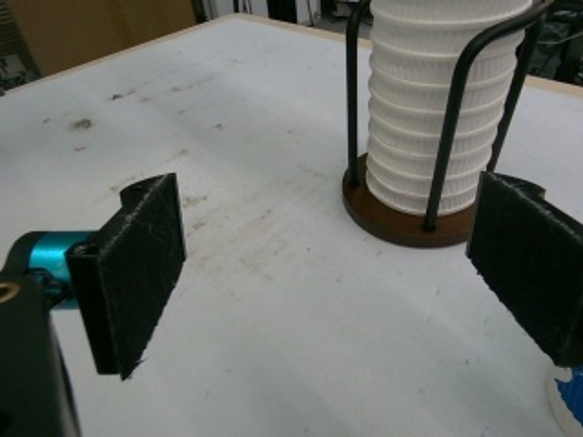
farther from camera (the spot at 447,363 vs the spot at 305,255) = The spot at 305,255
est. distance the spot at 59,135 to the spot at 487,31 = 40.7 cm
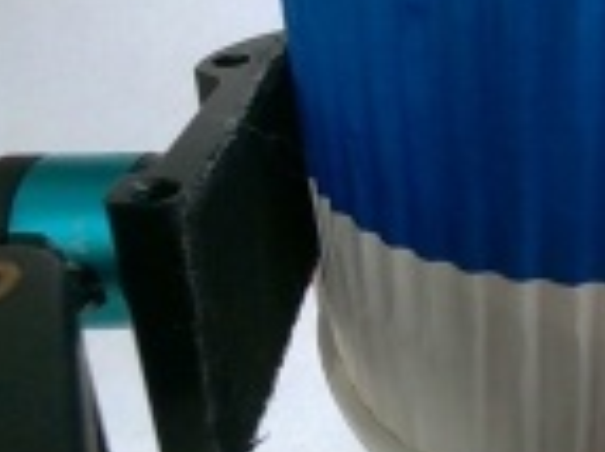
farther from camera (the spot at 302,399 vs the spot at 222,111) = The spot at 302,399
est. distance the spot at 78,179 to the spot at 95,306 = 1.2 cm
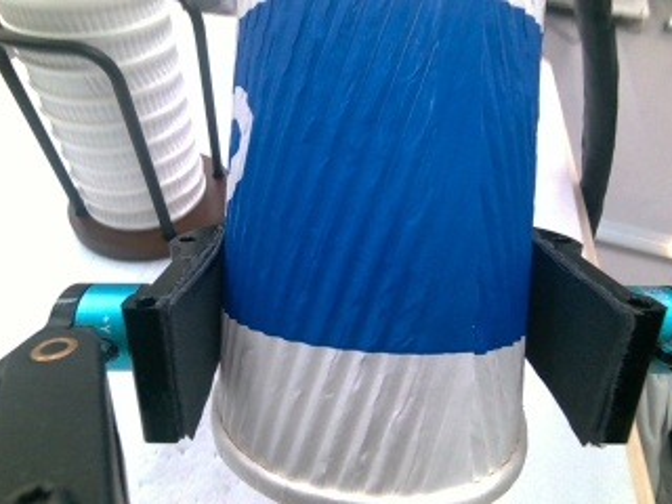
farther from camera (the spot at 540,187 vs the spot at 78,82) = The spot at 540,187
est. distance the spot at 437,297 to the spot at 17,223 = 32.2 cm
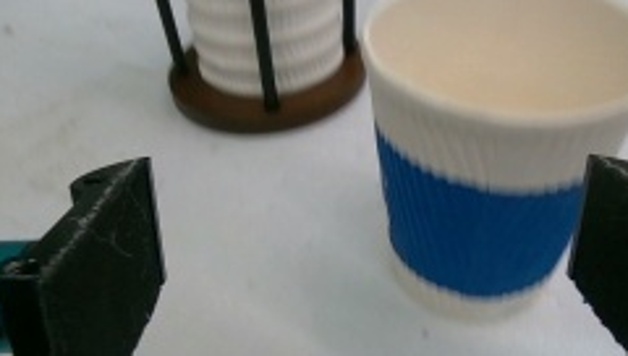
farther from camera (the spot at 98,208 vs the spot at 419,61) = The spot at 419,61
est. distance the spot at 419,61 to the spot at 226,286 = 10.5 cm
